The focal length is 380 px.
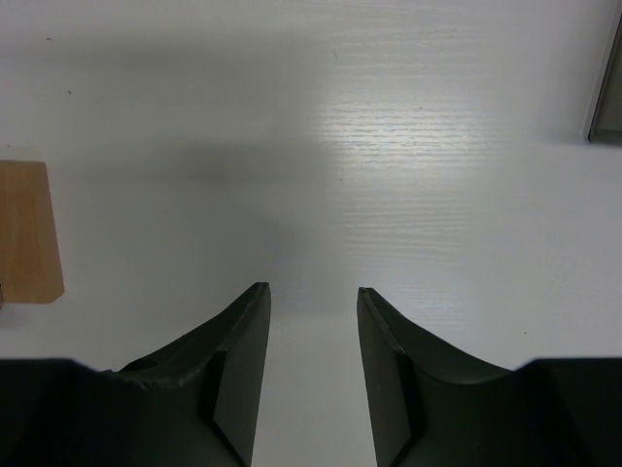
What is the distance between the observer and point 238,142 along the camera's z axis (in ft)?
0.652

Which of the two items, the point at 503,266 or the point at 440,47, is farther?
the point at 503,266

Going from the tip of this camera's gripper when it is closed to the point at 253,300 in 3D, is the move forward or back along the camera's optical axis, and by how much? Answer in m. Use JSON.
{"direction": "back", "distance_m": 0.028}

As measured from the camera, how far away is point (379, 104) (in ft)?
0.646

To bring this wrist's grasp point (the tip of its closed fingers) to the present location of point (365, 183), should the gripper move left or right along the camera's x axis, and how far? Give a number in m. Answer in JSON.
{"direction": "right", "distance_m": 0.029}

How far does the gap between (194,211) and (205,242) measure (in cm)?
1.8

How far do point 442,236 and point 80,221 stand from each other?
202 millimetres

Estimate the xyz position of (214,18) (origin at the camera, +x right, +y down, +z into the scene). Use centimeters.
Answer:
(-5.0, -10.5, 18.1)

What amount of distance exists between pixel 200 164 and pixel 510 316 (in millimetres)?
205

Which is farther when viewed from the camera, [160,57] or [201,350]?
[160,57]

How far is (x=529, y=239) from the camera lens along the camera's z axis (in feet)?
0.732

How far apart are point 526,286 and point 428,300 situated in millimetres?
61

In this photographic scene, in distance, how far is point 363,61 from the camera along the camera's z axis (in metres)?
0.191

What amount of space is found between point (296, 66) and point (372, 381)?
0.501ft

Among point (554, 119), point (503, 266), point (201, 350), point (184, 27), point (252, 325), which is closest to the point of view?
point (201, 350)

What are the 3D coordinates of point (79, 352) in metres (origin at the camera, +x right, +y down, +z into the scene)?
(-0.145, 0.069, 0.229)

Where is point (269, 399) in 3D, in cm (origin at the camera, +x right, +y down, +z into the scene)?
(-3.1, 10.4, 24.6)

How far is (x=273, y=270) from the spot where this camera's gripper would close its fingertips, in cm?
7.5

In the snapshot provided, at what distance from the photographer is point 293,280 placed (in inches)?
8.78

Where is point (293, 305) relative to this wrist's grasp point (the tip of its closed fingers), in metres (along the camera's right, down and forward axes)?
(-0.012, 0.019, 0.079)

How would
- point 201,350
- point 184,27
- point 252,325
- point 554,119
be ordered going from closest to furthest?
point 201,350 < point 252,325 < point 184,27 < point 554,119

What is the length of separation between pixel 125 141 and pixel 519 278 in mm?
236

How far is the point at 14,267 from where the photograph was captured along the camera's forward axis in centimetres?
20.0

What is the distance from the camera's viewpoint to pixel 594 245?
0.226m

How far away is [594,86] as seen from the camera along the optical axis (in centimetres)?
20.0

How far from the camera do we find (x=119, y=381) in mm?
41

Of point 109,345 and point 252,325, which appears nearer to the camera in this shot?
point 252,325
